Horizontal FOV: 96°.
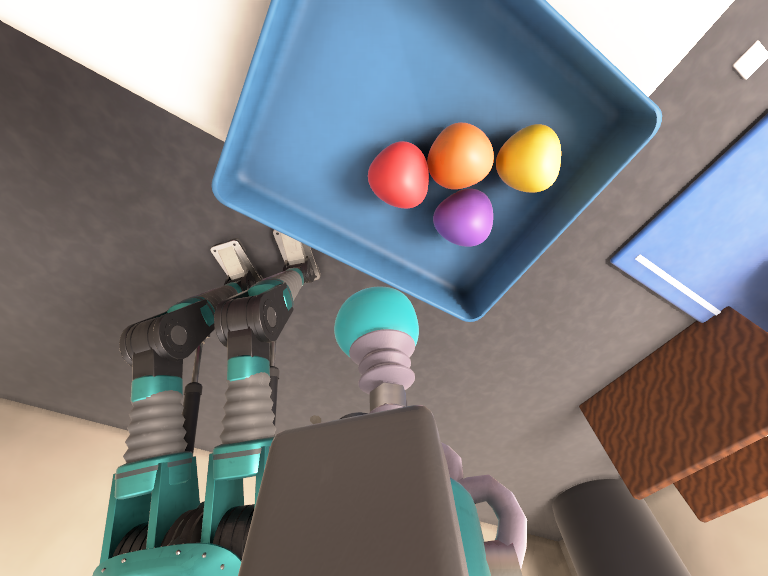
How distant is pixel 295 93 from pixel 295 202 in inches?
2.35

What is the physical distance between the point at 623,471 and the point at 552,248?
0.92 m

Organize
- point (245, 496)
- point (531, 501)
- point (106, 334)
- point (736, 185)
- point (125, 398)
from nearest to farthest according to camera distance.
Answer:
1. point (736, 185)
2. point (106, 334)
3. point (125, 398)
4. point (245, 496)
5. point (531, 501)

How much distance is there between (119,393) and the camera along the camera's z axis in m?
1.42

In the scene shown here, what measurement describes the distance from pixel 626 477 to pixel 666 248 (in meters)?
0.85

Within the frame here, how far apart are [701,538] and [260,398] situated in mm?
2513

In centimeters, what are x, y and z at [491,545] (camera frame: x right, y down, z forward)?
(2.3, 5.6, 7.5)

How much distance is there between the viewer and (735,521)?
5.708 feet

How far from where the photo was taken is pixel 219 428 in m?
1.57

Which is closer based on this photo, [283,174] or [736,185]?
[283,174]

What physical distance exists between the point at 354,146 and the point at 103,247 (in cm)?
119.9

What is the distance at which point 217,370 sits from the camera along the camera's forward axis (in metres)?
1.36

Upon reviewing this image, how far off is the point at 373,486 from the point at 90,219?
129.5cm

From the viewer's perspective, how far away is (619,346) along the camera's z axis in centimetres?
137.0

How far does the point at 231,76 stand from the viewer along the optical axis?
179 millimetres

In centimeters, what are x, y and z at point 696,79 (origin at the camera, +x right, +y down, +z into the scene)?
(77.7, -51.8, 85.7)

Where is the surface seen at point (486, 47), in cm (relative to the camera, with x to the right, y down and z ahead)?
(5.2, -12.1, 17.3)

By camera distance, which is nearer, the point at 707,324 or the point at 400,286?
the point at 400,286

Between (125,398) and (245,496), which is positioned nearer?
(125,398)

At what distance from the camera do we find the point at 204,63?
175mm

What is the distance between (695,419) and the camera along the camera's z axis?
1.18 meters

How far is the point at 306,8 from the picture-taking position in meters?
0.16

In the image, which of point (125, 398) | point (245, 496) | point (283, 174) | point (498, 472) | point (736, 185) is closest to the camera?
point (283, 174)
